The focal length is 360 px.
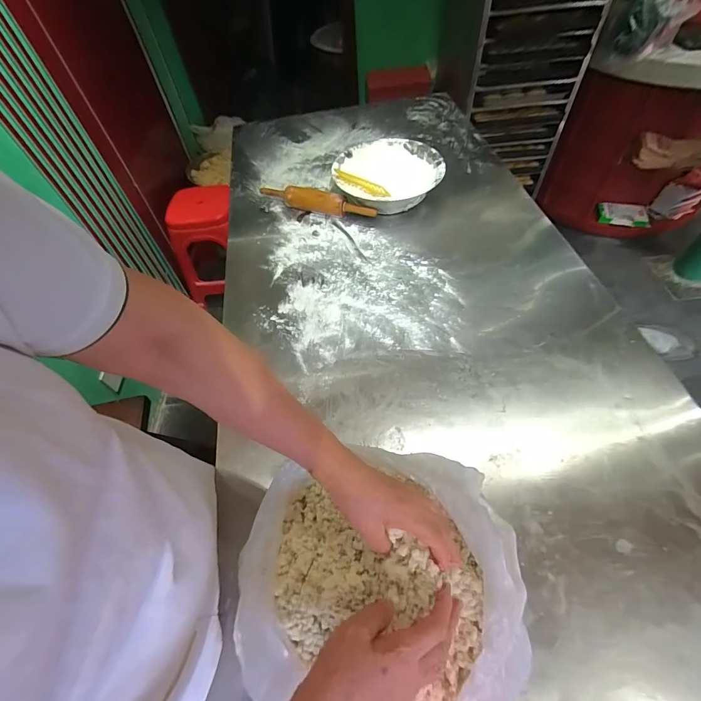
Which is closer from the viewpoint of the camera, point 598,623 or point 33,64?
point 598,623

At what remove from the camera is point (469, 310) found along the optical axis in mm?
741

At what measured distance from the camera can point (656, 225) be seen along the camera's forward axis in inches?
73.59

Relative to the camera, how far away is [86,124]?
1.21 meters

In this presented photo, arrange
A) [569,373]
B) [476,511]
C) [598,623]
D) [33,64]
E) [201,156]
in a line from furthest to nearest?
[201,156] → [33,64] → [569,373] → [598,623] → [476,511]

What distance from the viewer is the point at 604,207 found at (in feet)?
6.17

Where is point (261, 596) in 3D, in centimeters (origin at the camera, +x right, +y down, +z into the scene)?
(-9.8, 27.1, 39.3)

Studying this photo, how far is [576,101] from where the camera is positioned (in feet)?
5.29

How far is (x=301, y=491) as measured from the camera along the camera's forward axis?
486 millimetres

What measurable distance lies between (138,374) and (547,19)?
1.96 m

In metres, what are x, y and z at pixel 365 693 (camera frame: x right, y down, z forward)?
(0.012, 0.271, 0.283)

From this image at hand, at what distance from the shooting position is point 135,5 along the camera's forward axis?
1.65m

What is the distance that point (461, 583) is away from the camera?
1.383 feet

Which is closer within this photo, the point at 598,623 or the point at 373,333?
the point at 598,623

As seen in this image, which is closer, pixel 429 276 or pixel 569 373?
pixel 569 373

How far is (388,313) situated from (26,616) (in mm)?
656

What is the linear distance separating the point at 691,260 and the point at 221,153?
2.58 m

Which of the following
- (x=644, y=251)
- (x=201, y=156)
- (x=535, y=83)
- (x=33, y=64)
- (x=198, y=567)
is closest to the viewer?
(x=198, y=567)

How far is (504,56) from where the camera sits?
5.016 ft

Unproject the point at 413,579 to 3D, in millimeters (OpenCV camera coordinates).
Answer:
(65, 235, 367)

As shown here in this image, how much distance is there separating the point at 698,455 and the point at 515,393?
259mm

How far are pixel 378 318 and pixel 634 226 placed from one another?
6.349 feet

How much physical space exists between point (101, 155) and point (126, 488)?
1.47m
